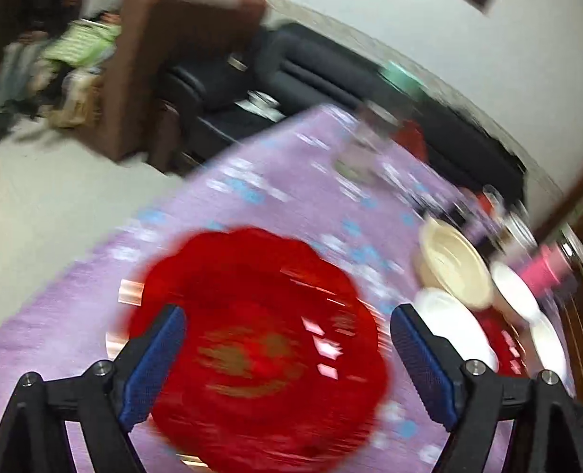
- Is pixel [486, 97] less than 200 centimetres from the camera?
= yep
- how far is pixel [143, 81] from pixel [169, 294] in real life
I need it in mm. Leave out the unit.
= 1239
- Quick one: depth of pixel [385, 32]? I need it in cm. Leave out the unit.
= 133
